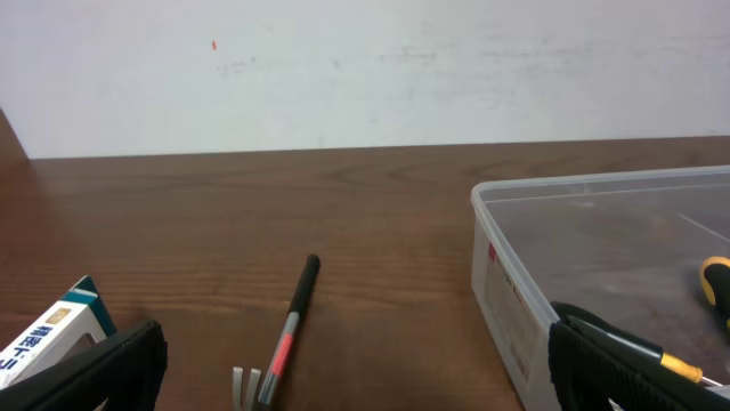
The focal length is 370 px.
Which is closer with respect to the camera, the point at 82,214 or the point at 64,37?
the point at 82,214

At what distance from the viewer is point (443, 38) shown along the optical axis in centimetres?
51.4

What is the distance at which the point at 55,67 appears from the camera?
540mm

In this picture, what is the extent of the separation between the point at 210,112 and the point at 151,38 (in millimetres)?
123

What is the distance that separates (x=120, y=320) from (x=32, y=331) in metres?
0.108

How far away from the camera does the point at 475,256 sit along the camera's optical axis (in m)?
0.313

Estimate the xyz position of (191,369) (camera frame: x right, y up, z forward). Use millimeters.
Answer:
(-134, -124, 279)

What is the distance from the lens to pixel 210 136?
59.4 cm

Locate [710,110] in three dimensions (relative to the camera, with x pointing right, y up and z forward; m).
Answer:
(0.528, 0.148, 0.565)

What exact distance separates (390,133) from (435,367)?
1.284ft

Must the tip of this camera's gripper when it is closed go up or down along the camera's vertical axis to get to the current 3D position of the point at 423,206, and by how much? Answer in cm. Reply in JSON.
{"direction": "up", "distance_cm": 3.4}

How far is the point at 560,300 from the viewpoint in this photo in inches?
12.88

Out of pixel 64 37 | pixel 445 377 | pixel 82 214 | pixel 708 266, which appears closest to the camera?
pixel 445 377

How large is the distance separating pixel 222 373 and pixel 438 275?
204 mm

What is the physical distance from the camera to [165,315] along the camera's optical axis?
325mm

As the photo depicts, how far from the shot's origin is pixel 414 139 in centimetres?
59.5

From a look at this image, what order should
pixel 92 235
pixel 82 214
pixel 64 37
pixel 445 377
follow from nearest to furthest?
pixel 445 377
pixel 92 235
pixel 82 214
pixel 64 37

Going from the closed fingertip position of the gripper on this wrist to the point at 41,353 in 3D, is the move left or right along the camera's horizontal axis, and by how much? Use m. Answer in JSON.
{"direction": "left", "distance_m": 0.184}

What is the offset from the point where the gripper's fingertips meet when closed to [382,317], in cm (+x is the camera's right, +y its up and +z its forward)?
(1.4, -6.2, 22.2)

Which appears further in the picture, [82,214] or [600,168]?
[600,168]

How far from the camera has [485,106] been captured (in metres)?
0.565

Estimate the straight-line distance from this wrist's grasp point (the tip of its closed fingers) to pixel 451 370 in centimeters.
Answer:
21.0

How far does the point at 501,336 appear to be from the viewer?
0.278 m

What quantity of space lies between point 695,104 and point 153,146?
0.857m

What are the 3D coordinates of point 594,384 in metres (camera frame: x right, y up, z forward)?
(0.040, -0.031, 0.064)

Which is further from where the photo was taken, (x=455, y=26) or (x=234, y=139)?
(x=234, y=139)

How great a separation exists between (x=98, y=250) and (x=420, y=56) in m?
0.472
